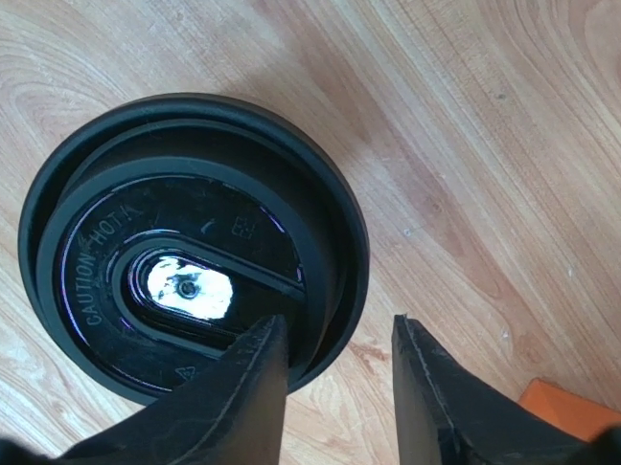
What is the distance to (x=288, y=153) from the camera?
0.493 feet

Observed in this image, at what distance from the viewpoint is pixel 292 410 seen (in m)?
0.289

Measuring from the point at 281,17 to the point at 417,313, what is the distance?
0.442ft

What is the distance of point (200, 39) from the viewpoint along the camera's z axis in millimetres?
229

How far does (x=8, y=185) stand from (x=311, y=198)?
155mm

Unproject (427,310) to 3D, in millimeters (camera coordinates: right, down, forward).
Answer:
(52, 35, 270)

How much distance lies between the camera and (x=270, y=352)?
11.9 cm

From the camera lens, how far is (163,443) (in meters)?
0.074

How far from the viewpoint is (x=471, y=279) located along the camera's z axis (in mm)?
265

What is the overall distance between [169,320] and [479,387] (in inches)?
3.24

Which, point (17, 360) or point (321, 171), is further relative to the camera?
point (17, 360)

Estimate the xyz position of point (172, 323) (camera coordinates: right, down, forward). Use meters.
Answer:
(-0.033, 0.022, 0.151)

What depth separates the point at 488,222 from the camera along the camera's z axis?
0.839 feet

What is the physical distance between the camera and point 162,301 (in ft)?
0.489

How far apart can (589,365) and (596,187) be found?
8.8cm

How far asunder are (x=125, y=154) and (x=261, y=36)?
10.8 centimetres

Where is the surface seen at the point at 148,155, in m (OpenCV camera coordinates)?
(-0.035, -0.016, 0.135)

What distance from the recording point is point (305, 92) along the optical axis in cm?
23.6

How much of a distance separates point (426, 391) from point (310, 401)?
0.661 ft

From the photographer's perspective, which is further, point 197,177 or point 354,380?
point 354,380

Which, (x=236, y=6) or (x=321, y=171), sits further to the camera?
(x=236, y=6)

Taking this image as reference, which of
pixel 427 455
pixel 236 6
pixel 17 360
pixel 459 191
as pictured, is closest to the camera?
pixel 427 455

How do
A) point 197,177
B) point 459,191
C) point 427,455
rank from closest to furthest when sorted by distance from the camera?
point 427,455 → point 197,177 → point 459,191
